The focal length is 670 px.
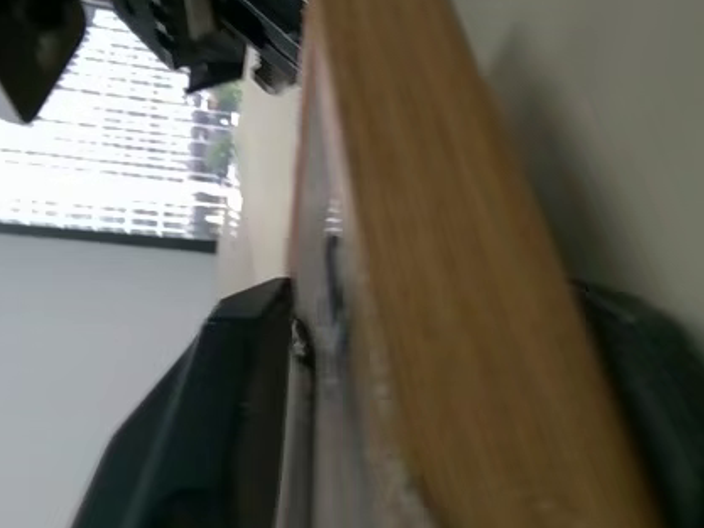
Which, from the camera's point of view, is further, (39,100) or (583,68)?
(39,100)

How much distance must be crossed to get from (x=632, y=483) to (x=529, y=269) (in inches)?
1.11

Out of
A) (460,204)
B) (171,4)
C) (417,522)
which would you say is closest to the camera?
(417,522)

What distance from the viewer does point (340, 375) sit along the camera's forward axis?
0.083 meters

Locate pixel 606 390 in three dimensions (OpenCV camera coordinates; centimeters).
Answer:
(2.8, 1.4, 7.2)

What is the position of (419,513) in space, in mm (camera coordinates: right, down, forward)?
(6, 24, 63)

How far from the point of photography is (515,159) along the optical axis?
0.097 m

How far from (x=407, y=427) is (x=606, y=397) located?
0.022m

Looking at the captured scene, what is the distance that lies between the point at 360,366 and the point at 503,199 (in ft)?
0.106

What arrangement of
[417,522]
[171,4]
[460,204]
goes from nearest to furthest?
[417,522]
[460,204]
[171,4]

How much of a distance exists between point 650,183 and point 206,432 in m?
0.062

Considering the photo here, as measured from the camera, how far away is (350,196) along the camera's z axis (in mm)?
87

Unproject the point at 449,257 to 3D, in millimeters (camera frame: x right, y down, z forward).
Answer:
(12, -1, 83)

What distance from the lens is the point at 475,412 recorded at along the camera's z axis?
0.070 m

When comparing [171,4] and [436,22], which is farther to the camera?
[171,4]

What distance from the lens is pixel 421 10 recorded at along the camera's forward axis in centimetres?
11.0

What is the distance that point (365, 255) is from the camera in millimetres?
81

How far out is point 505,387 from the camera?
0.235ft

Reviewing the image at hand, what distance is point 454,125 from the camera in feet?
0.321

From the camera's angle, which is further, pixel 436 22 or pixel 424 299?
pixel 436 22

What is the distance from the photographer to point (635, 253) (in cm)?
8.4

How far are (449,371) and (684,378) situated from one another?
0.026 m

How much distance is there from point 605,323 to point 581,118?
0.038 meters
